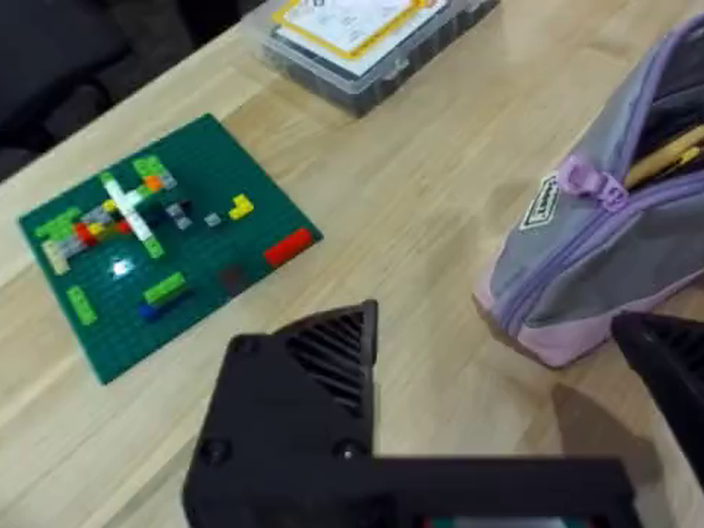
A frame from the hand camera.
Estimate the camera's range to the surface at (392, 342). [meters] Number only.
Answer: 0.316
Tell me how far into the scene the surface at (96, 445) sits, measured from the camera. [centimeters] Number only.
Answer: 30.5
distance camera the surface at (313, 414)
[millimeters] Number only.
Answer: 146
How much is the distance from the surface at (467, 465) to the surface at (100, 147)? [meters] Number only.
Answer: 0.416
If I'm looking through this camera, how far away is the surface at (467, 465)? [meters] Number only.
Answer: 0.109
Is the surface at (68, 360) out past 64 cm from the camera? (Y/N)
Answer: N
